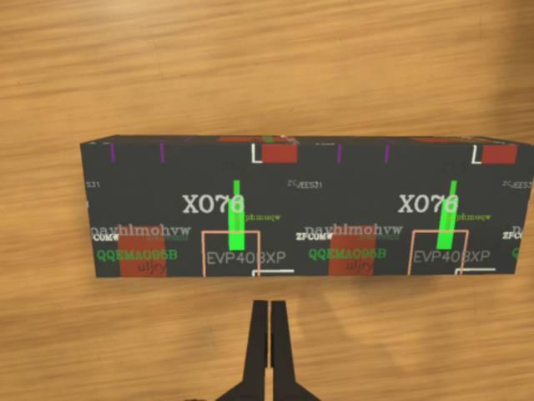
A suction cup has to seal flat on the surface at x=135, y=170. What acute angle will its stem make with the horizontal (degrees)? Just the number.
90
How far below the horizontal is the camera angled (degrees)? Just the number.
75
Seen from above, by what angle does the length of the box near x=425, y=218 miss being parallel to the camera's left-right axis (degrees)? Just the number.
0
